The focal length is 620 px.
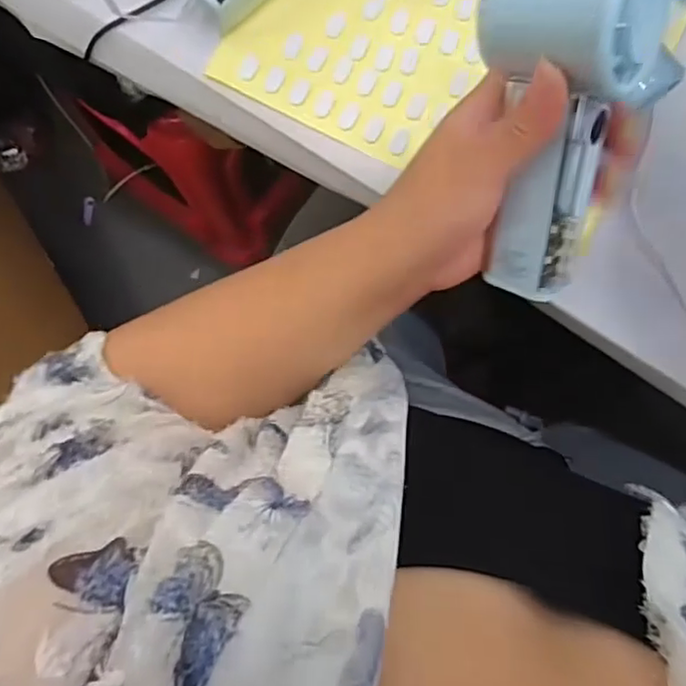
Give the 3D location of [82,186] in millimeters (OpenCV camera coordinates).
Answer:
(-482, -291, 1125)

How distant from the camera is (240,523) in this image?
0.214 metres

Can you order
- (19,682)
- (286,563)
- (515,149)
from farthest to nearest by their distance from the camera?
(515,149) → (286,563) → (19,682)

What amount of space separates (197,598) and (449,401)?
0.331 m

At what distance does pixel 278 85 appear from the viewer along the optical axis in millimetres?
374

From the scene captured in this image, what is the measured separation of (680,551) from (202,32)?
15.30 inches

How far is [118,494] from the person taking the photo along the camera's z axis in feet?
0.762

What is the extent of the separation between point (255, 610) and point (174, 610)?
28 mm

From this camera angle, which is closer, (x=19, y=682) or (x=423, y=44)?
(x=19, y=682)

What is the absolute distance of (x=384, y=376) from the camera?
34.4cm

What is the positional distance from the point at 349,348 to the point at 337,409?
0.044m

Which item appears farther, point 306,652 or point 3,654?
point 306,652

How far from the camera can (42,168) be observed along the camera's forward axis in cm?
110.5

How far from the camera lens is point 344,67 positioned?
0.374 m

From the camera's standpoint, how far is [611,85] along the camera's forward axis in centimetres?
22.7

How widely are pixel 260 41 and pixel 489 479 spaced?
0.332m

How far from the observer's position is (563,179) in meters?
0.263

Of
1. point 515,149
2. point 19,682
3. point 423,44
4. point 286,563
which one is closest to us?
point 19,682

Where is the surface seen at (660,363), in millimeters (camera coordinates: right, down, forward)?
(208, 12, 402)

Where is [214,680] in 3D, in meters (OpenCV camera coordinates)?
(-0.034, 0.088, 0.171)

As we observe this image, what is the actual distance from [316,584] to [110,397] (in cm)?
14.8

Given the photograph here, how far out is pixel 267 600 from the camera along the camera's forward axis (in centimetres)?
19.9

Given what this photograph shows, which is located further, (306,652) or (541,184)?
(541,184)
